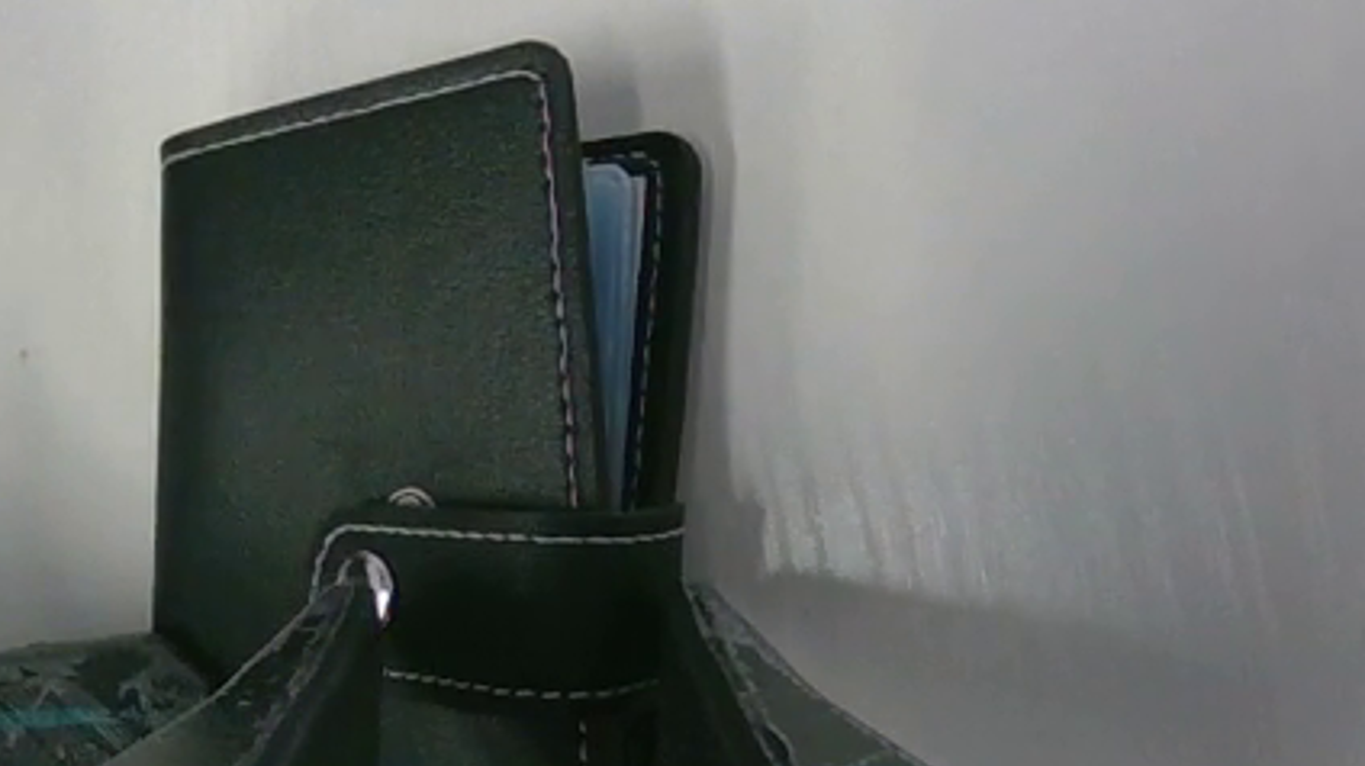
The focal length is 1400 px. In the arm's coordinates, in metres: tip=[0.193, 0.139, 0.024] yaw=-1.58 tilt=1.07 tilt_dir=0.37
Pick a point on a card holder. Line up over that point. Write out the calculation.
Card holder: at (378, 230)
Spot straight below the gripper: (512, 608)
Gap right in the picture ≈ -0.020 m
Gap up in the picture ≈ 0.044 m
Picture right, in the arm's axes = (cos(yaw), sin(yaw)) = (cos(-1.58), sin(-1.58)) = (-0.009, -1.000)
Picture up, in the arm's axes = (-sin(yaw), cos(yaw)) = (1.000, -0.009)
Move = gap right * picture right + gap up * picture up = -0.020 * (-0.009, -1.000) + 0.044 * (1.000, -0.009) = (0.044, 0.020) m
Goal = tip + move = (0.193, 0.139) + (0.044, 0.020) = (0.237, 0.159) m
Distance to move = sqrt(0.044^2 + 0.020^2) = 0.048 m
Lined up before moving (within 0.02 m)? 0.048 >= 0.02, so no
